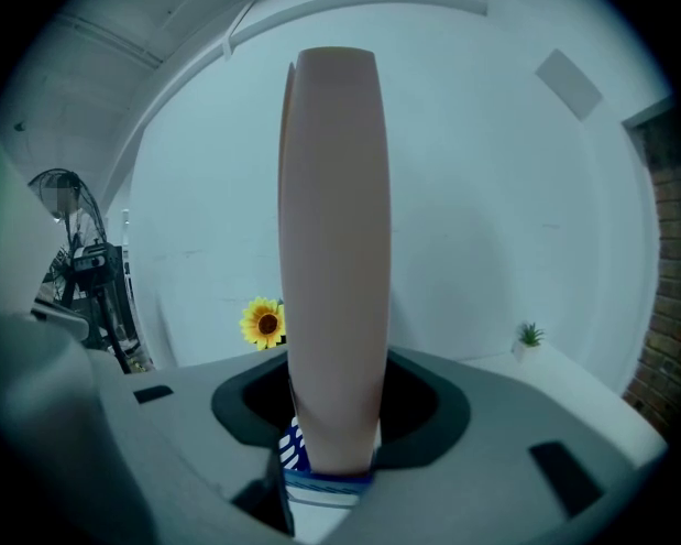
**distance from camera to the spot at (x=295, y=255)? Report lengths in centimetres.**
Depth: 7.5 cm.

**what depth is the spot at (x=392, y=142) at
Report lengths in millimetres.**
Around 281 mm.

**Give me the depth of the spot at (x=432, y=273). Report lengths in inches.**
Roughly 11.9 in.

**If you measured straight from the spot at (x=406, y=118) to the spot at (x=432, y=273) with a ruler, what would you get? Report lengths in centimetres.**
33.9 cm or so.

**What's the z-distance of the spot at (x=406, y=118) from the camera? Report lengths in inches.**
Close to 10.4 in.

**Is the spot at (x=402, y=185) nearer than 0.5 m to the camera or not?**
Yes

